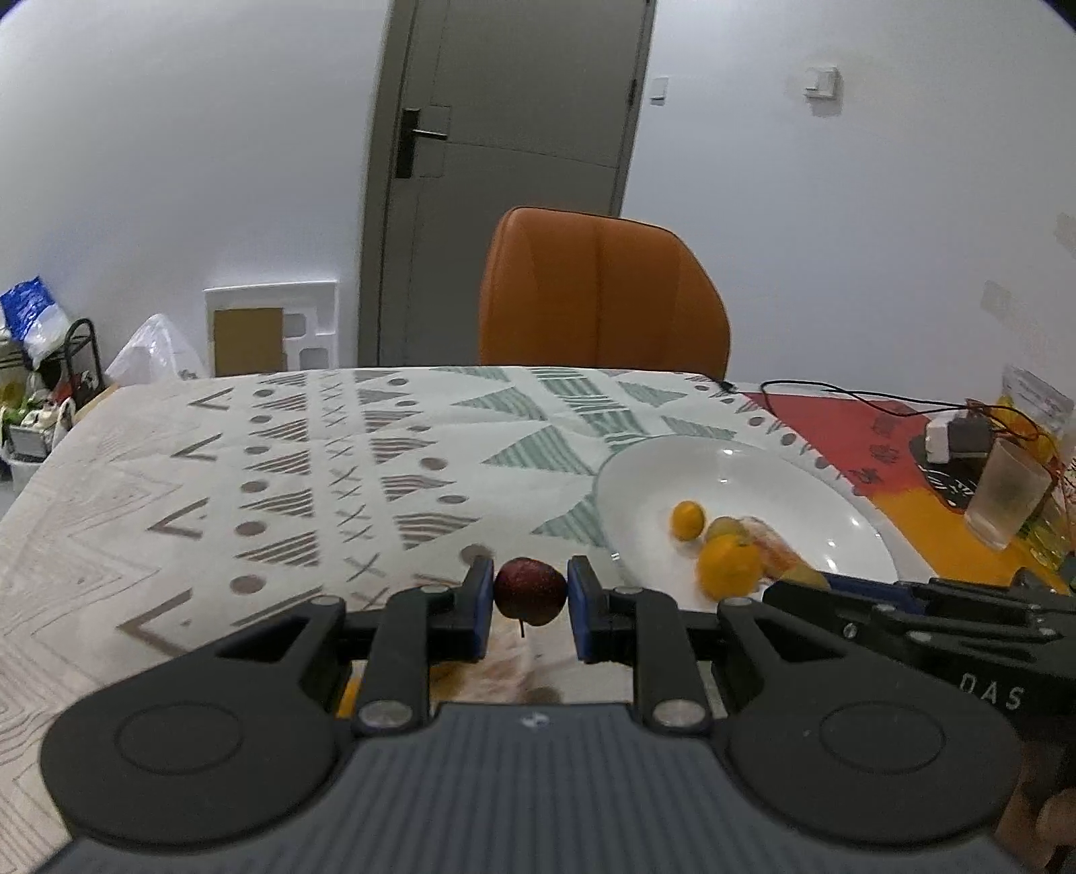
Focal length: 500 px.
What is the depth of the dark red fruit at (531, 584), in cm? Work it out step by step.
Real span ~ 1.8 cm
Endpoints: (520, 619), (539, 561)
Apparent span = sqrt((539 - 520)**2 + (619 - 561)**2) = 61 px
Distance from the camera = focal length * real span / apparent span = 500 * 1.8 / 61 = 14.8 cm
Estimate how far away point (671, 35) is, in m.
1.20
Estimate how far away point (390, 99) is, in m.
1.21
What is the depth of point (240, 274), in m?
1.33
